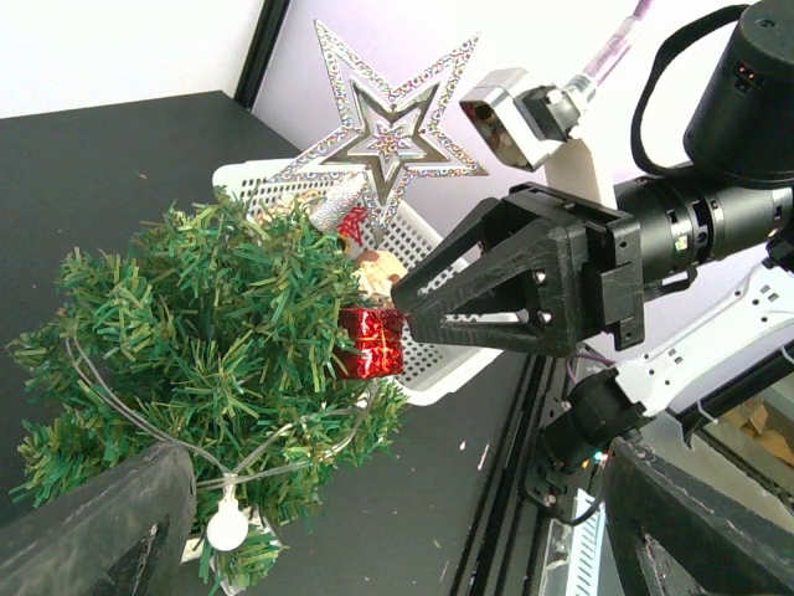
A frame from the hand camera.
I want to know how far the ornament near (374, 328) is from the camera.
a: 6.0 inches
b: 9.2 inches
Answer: b
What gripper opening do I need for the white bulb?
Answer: 0.6 inches
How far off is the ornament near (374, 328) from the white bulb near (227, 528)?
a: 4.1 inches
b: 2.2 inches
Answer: a
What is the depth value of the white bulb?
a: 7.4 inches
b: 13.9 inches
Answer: a
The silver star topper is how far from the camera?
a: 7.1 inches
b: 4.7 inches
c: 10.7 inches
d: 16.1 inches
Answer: a
